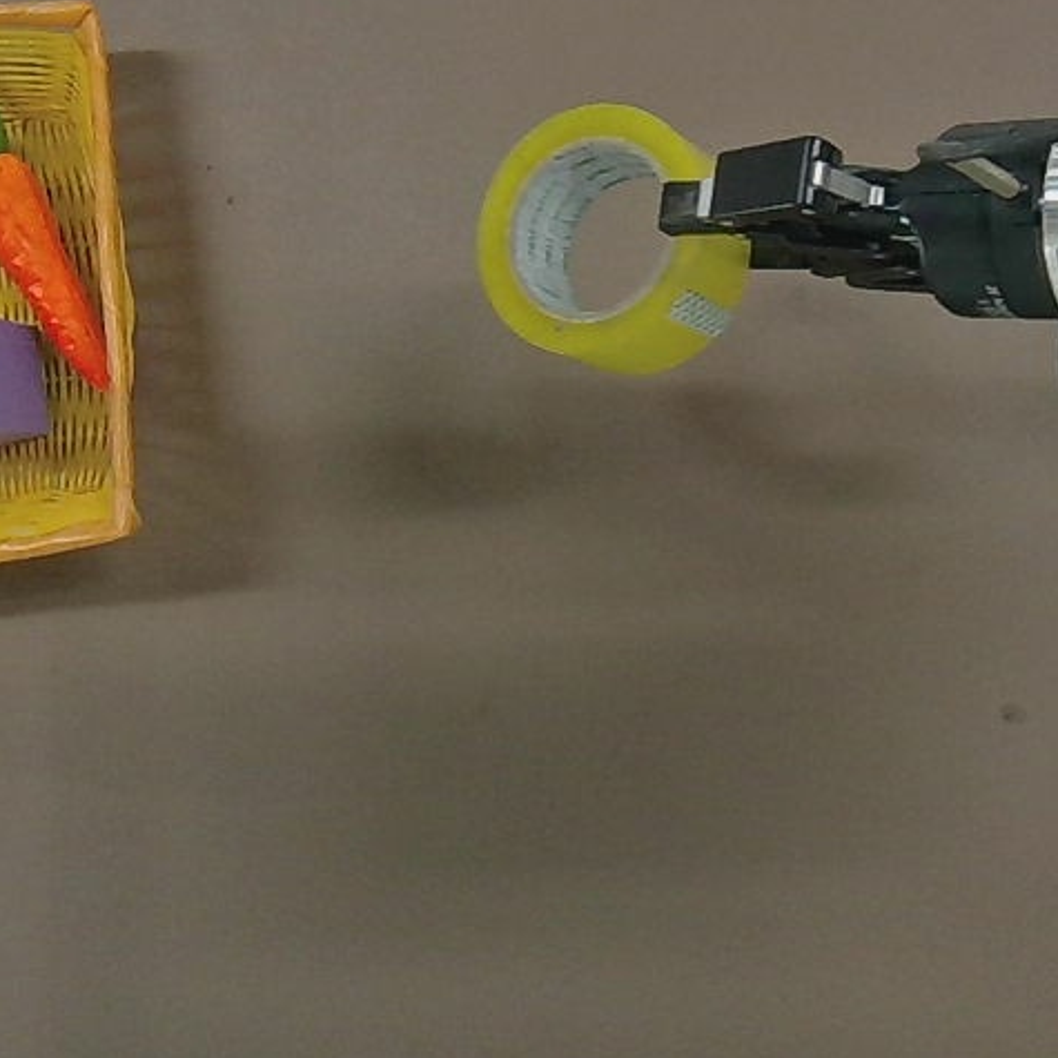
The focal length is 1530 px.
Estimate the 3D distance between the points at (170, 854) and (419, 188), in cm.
38.9
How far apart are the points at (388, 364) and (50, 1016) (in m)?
0.389
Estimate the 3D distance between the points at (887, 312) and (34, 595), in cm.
49.5
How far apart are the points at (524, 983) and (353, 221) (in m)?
0.426
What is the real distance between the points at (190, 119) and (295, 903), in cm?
44.0
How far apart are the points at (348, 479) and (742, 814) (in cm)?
28.5
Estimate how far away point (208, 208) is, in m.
0.858
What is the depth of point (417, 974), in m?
0.819
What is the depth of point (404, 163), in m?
0.866
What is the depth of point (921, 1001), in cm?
81.9
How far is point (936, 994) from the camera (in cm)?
82.0
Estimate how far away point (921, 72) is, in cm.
87.1
